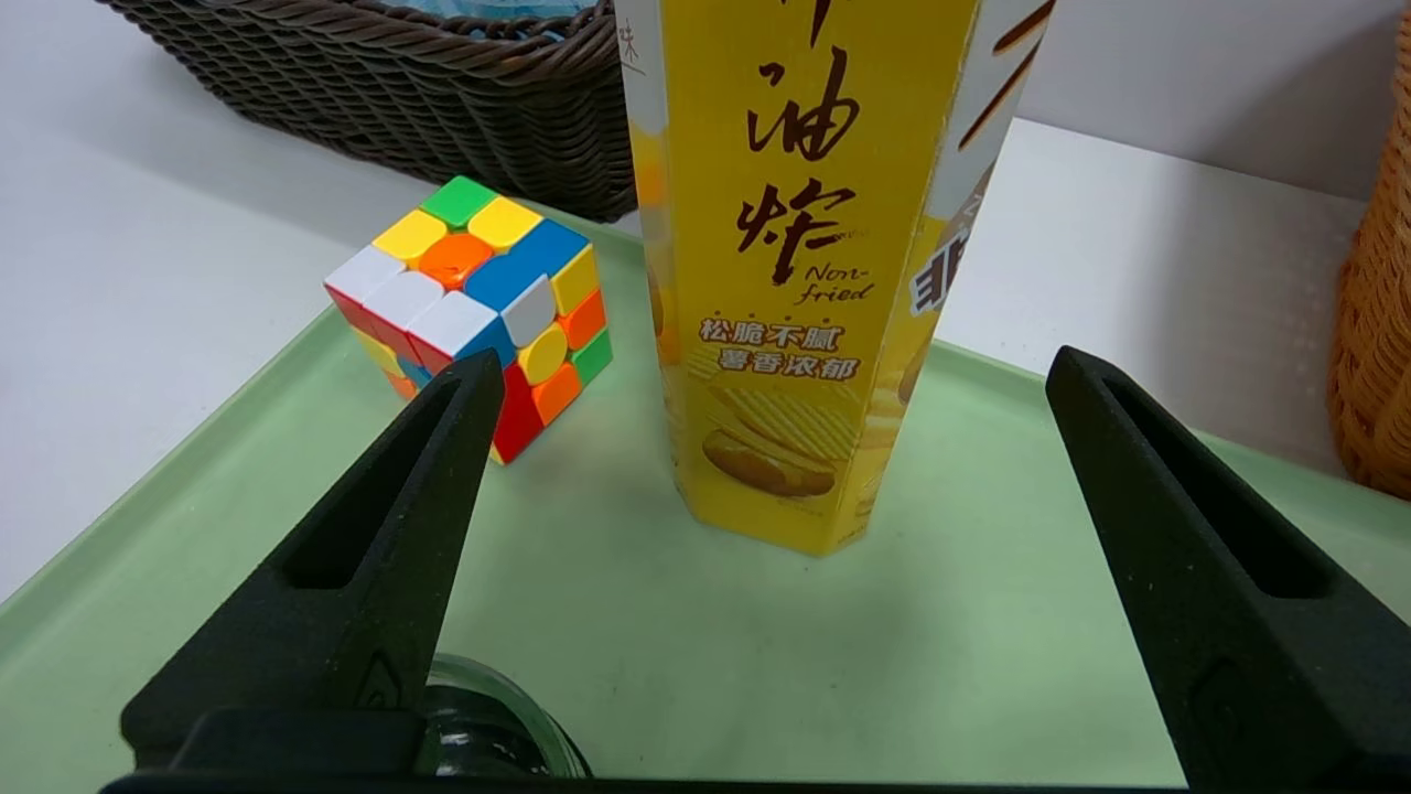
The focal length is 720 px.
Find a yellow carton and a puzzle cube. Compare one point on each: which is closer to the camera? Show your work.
Yellow carton: at (820, 108), depth ≈ 9.4 cm
Puzzle cube: at (472, 279), depth ≈ 20.1 cm
Depths: 9.4 < 20.1
Closer: yellow carton
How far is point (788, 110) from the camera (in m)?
0.096
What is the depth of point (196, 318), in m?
0.277
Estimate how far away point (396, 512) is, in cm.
8.7
